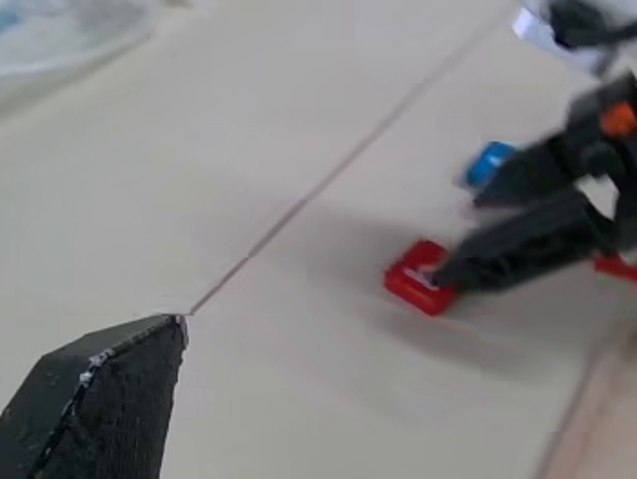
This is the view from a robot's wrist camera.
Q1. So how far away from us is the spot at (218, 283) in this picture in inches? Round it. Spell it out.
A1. Thirteen inches.

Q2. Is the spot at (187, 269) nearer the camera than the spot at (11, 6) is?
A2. Yes.

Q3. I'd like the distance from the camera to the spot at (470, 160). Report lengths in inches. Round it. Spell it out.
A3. Fifteen inches.

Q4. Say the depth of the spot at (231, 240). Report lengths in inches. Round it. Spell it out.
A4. Thirteen inches.

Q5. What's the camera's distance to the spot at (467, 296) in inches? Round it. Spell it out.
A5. Twelve inches.

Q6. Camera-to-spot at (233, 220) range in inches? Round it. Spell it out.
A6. Fourteen inches.

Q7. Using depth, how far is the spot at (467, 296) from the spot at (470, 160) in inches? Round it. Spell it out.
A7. Four inches.

